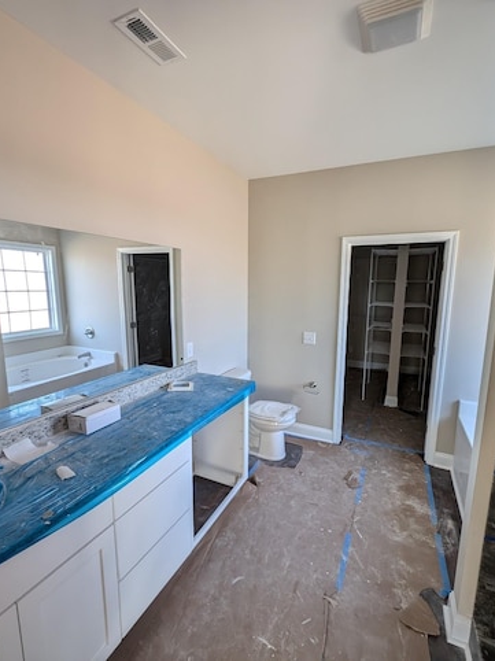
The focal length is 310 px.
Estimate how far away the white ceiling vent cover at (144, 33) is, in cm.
134.7
